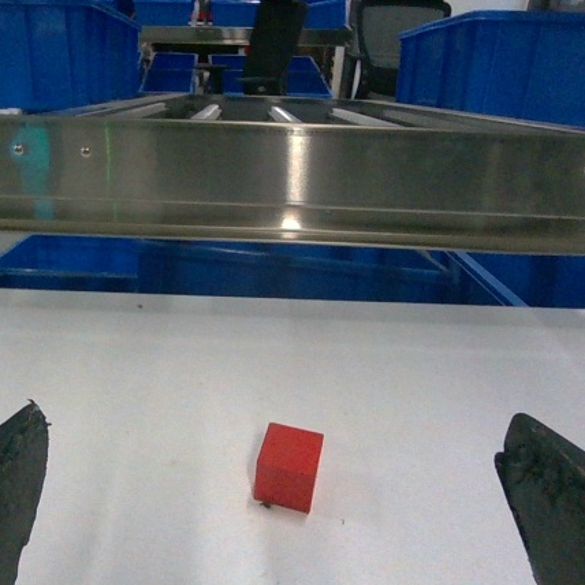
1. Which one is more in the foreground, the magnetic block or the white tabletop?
magnetic block
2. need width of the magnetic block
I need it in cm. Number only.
3.4
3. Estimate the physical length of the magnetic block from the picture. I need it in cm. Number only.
4.8
